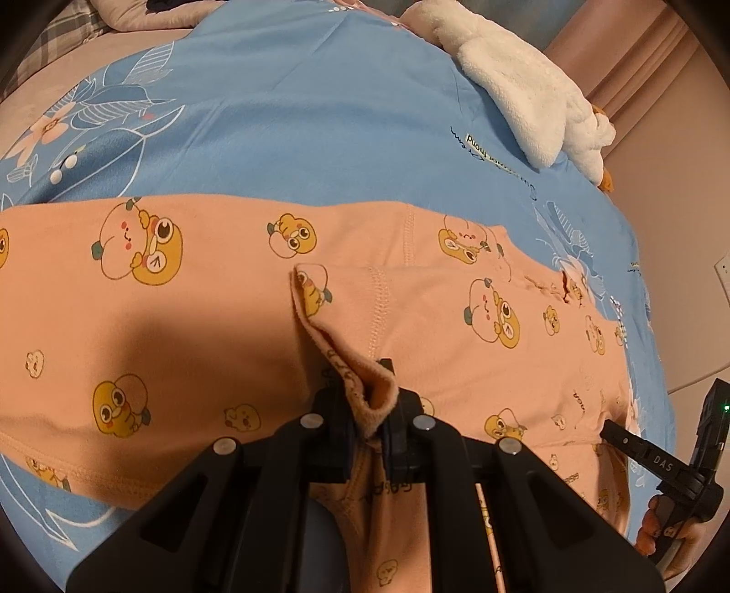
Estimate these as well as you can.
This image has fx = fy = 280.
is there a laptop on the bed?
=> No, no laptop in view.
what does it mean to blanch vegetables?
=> Boil briefly, then chill in ice water.
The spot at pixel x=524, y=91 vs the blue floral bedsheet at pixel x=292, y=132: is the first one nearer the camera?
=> no
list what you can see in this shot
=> A peach garment with cartoon prints, a blue floral bedsheet, a white plush item, a pinkish curtain, a wall socket, black gripper jaws and a hand holding a second black device.
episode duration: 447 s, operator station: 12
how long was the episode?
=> 447 s
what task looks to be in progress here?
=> A gripper is handling a garment on a bed, probably to fold or straighten it.
